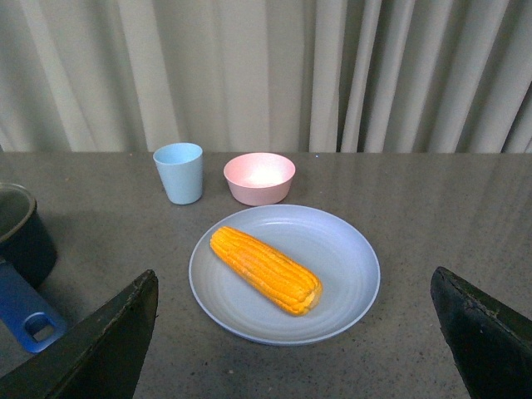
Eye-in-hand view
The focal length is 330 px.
Operator: Would you say the corn @ (288, 284) is wider than 0.02m?
Robot: Yes.
Operator: How far away from the viewer does the corn @ (288, 284) sit (m)? Answer in a sentence.
Robot: The distance between the lens and the corn @ (288, 284) is 0.350m.
